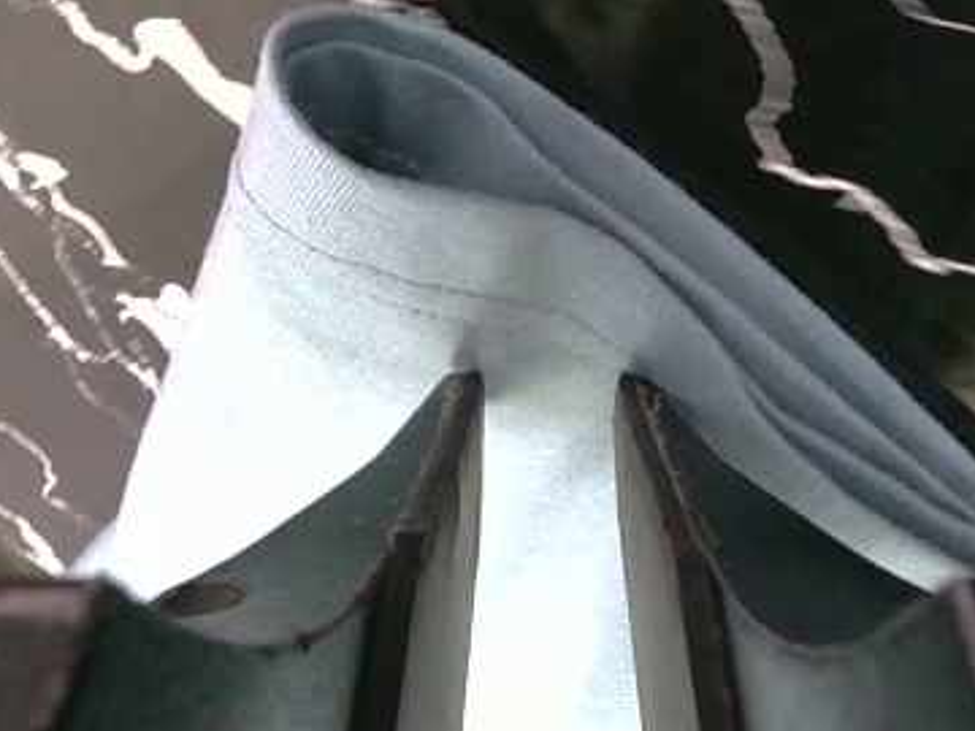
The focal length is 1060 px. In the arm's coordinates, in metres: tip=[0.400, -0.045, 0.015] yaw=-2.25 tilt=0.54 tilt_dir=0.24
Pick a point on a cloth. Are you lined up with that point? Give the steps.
Cloth: pixel (426, 220)
Spot straight below the gripper: (553, 396)
Offset right in the image ≈ -0.017 m
Offset up in the image ≈ 0.026 m
Image right, in the arm's axes = (cos(yaw), sin(yaw)) = (cos(-2.25), sin(-2.25)) = (-0.628, -0.778)
Image up, in the arm's axes = (-sin(yaw), cos(yaw)) = (0.778, -0.628)
Move = offset right × image right + offset up × image up = -0.017 × (-0.628, -0.778) + 0.026 × (0.778, -0.628) = (0.031, -0.003) m
Target = tip + move = (0.400, -0.045) + (0.031, -0.003) = (0.431, -0.048) m
Distance to move = √(0.031² + (-0.003)²) = 0.031 m
Lined up (within 0.02 m)? 0.031 ≥ 0.02, so no
